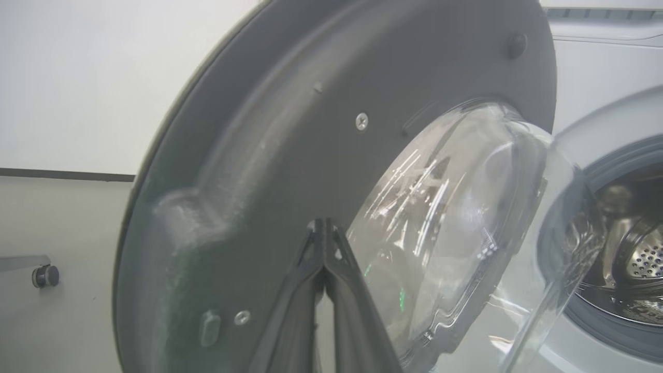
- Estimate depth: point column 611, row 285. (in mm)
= 355
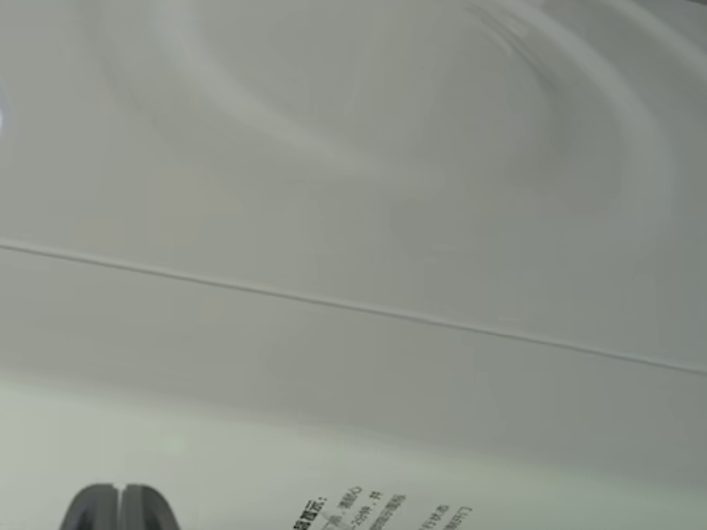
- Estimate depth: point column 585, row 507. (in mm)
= 249
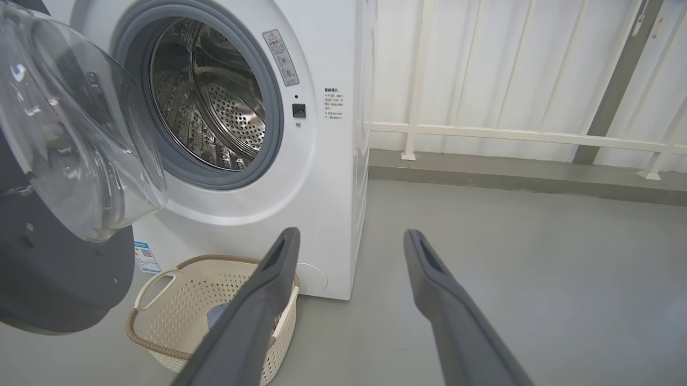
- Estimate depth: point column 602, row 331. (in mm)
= 545
